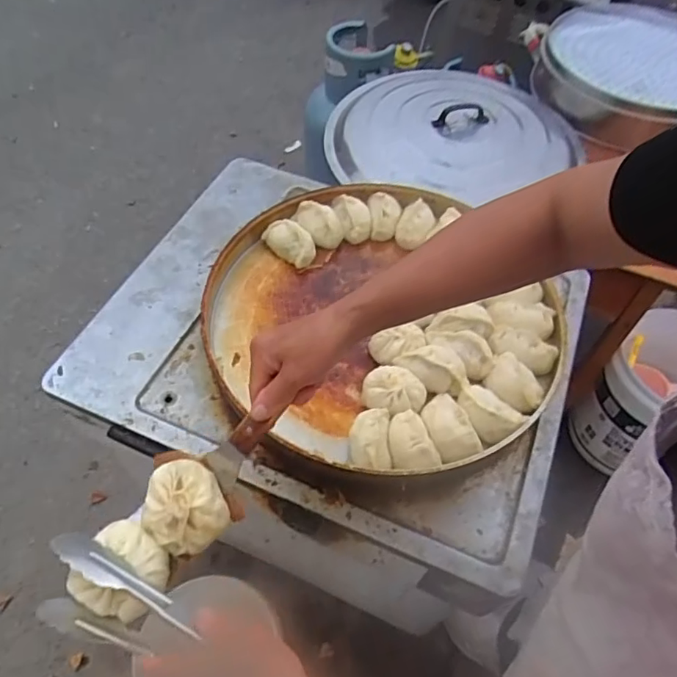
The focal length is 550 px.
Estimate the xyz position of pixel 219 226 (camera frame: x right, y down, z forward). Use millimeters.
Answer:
(-228, -215, 1066)

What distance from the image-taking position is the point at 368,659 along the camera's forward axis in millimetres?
1258

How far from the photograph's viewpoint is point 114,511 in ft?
4.525

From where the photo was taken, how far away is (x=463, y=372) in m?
0.794

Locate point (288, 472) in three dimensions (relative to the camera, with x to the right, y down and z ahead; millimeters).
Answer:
(-69, 188, 776)

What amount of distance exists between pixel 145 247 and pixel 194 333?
1233 mm

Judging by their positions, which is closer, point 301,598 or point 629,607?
point 629,607

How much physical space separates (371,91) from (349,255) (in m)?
0.492

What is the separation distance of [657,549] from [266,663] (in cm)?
94.0

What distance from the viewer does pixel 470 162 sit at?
128.2cm

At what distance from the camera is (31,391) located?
158.9 centimetres

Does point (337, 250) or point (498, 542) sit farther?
point (337, 250)

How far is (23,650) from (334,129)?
4.403 ft

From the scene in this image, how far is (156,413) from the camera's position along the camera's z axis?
834 mm

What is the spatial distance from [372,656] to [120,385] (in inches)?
34.08

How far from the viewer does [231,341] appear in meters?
0.864

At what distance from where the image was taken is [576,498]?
92.2 centimetres

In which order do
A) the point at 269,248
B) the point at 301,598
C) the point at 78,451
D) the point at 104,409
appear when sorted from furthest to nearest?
the point at 78,451 > the point at 301,598 > the point at 269,248 > the point at 104,409

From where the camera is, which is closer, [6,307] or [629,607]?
[629,607]

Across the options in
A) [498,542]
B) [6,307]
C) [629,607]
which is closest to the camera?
[629,607]

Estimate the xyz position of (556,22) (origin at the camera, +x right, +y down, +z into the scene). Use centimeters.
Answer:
(59.3, -86.2, 151.1)

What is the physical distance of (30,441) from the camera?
1515 millimetres

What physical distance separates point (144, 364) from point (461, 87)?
0.922m
